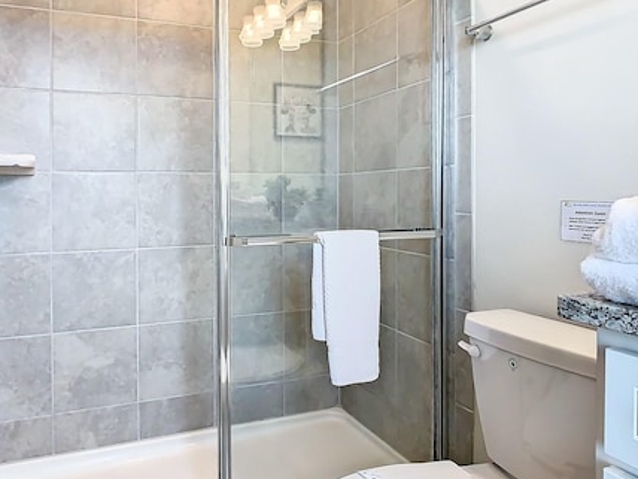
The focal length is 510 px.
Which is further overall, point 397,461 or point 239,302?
point 397,461

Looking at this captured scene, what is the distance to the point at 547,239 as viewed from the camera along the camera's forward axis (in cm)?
144

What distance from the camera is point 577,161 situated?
1348 millimetres

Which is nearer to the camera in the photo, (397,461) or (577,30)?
(577,30)

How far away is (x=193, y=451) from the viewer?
7.03 ft

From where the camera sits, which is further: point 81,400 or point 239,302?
point 81,400

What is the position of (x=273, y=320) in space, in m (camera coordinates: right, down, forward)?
(-0.15, 0.26, 1.69)

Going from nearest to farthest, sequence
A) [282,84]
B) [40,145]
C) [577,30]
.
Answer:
[577,30] < [282,84] < [40,145]

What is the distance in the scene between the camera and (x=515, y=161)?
1529 millimetres

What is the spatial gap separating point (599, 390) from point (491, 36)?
48.4 inches

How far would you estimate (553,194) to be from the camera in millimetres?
1414

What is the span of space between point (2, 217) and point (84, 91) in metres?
0.57

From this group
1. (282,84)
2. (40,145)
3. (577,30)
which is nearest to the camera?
(577,30)

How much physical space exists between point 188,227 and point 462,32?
1289 millimetres

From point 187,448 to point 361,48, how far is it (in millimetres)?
1726

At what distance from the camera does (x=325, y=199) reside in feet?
5.50

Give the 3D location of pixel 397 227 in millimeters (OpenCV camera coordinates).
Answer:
(260, -42, 1754)

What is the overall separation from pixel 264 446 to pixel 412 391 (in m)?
0.55

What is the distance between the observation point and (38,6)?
1.85m

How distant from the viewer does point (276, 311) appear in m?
1.67

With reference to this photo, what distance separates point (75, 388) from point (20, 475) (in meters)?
0.35

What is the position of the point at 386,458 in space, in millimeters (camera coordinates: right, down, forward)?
(248, 815, 1963)

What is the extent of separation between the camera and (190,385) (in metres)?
2.21
